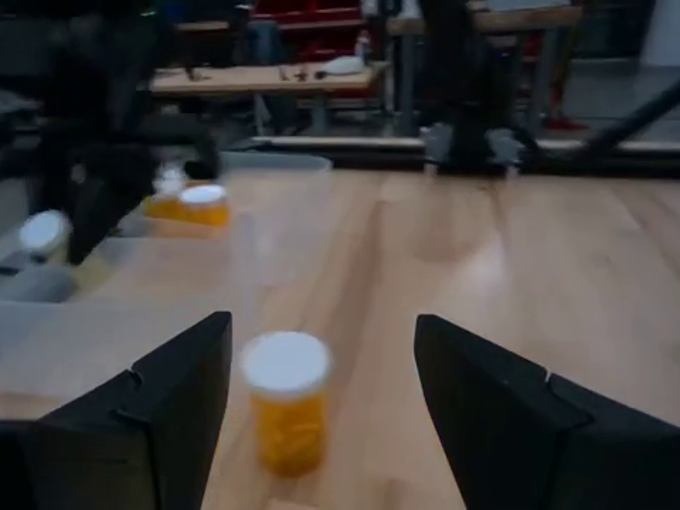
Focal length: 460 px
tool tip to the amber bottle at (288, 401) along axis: 3.3 inches
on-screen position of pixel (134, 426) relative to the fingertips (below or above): below
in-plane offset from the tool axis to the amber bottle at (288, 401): 0.5 inches left; 3.2 inches down
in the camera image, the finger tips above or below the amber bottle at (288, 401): above
